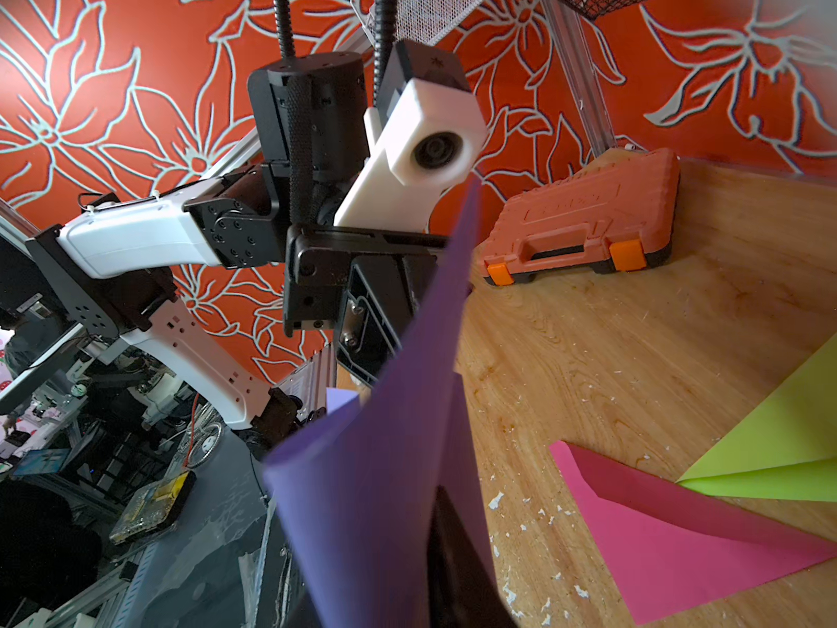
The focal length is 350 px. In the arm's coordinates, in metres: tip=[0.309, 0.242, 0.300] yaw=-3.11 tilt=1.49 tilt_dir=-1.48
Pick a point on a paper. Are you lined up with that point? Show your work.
Paper: pixel (686, 550)
Spot straight below the gripper: below the picture
Error right in the picture ≈ 0.077 m
Error up in the picture ≈ 0.083 m
Picture right, in the arm's axes = (cos(yaw), sin(yaw)) = (cos(-3.11), sin(-3.11)) = (-1.000, -0.032)
Picture up, in the arm's axes = (-sin(yaw), cos(yaw)) = (0.032, -1.000)
Move = error right · picture right + error up · picture up = 0.077 · (-1.000, -0.032) + 0.083 · (0.032, -1.000) = (-0.074, -0.085) m
New position = tip + move = (0.309, 0.242) + (-0.074, -0.085) = (0.235, 0.157) m
Distance to move = √((-0.074)² + (-0.085)²) = 0.113 m
Lined up (within 0.02 m)? 0.113 ≥ 0.02, so no
